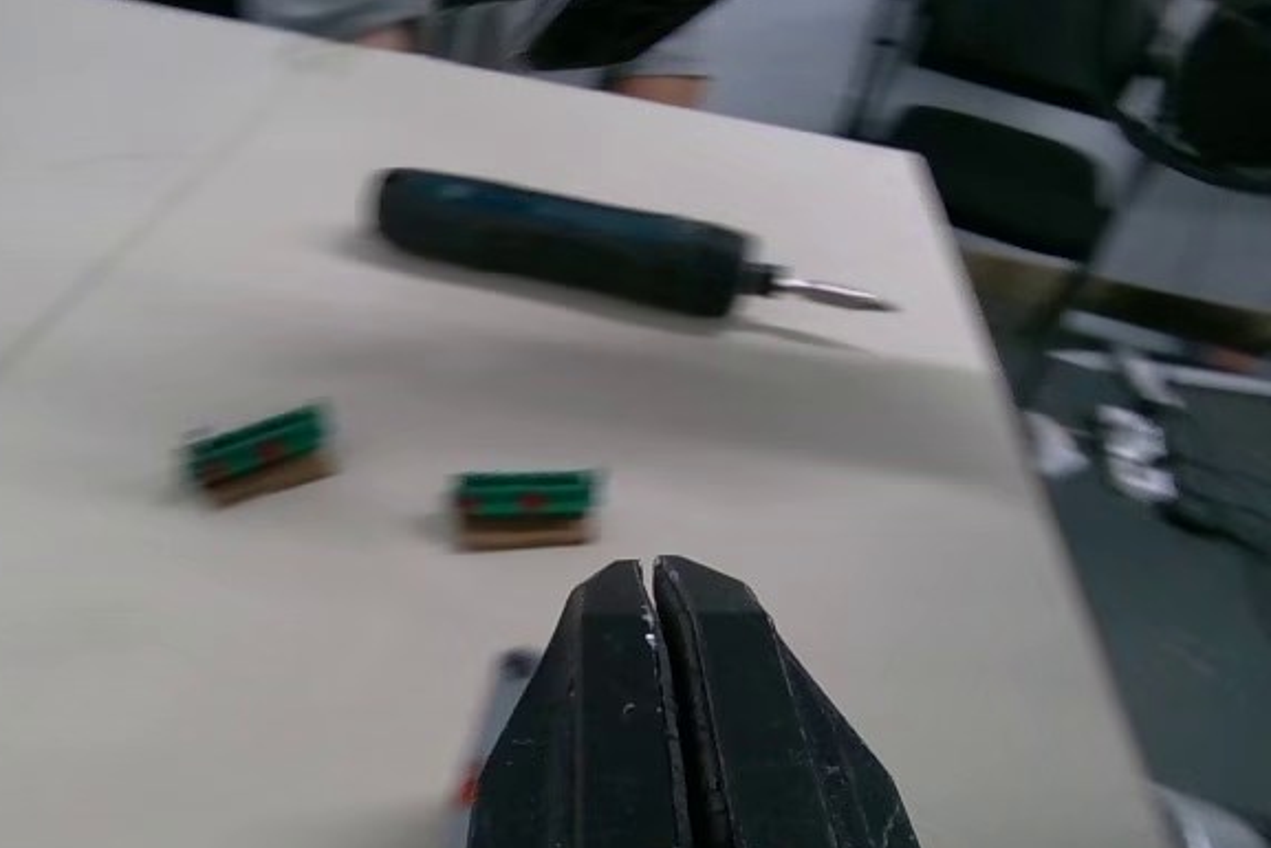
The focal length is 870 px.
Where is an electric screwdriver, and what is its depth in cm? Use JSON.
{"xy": [657, 261], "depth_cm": 37.6}
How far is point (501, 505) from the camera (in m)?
0.269
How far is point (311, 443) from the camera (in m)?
0.281
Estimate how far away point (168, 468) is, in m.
0.279
